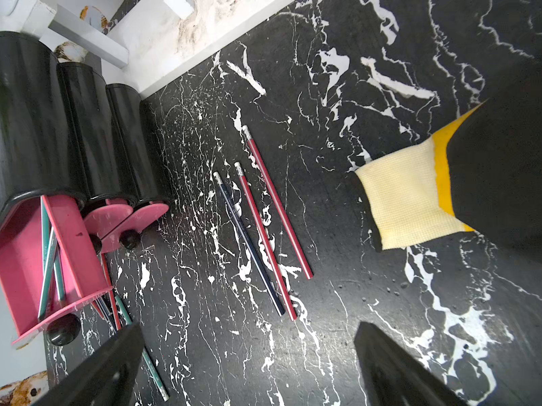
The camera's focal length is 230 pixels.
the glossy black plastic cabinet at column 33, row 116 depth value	217 millimeters
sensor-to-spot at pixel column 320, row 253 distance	251 millimeters
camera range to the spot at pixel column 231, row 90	306 millimeters
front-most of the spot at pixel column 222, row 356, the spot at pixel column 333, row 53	The spot at pixel column 333, row 53
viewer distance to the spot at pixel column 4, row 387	502 millimeters
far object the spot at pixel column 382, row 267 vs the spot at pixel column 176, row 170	The spot at pixel column 176, row 170
